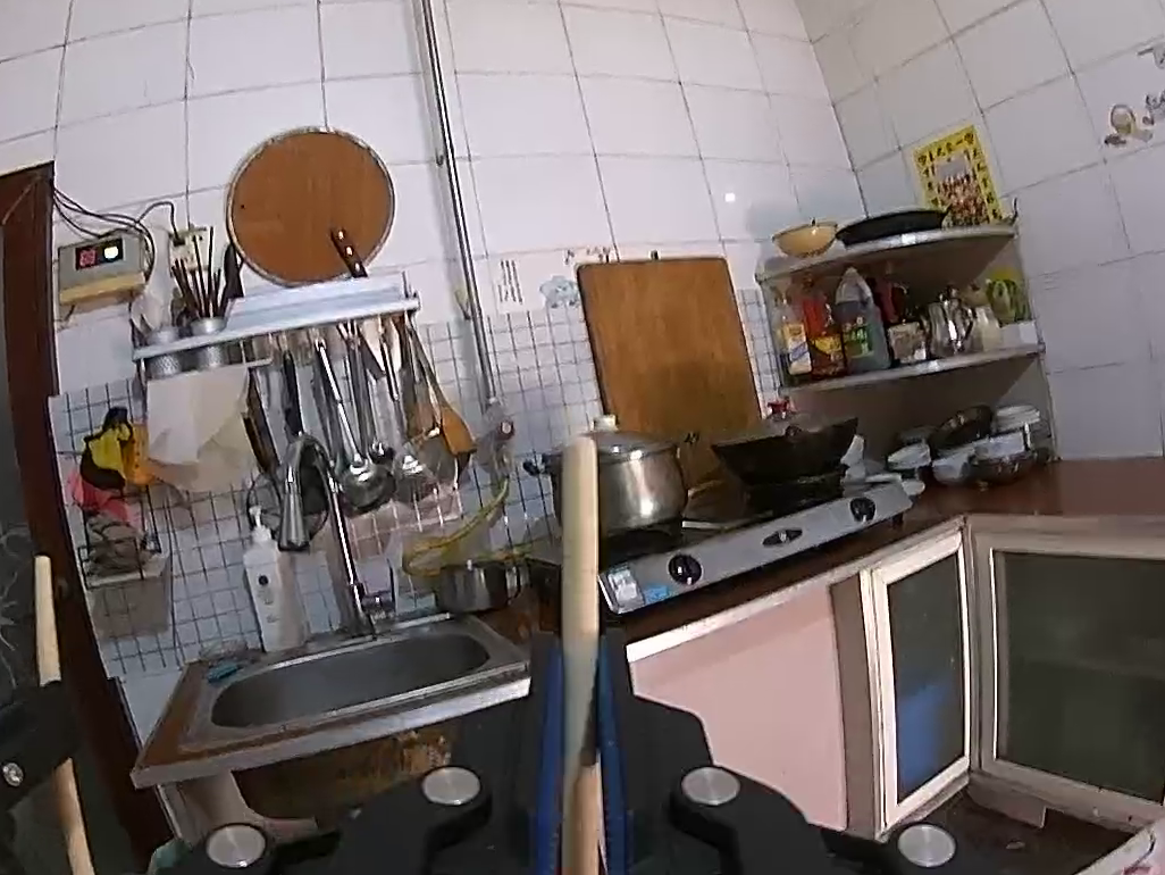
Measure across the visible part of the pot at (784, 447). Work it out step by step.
Physical span ≈ 28.8 cm
Edge pixels: (720, 461), (855, 434)
Apparent span = √((855 − 720)² + (461 − 434)²) = 138 px
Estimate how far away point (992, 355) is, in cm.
150.3
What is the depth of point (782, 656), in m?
1.176
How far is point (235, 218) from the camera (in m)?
1.290
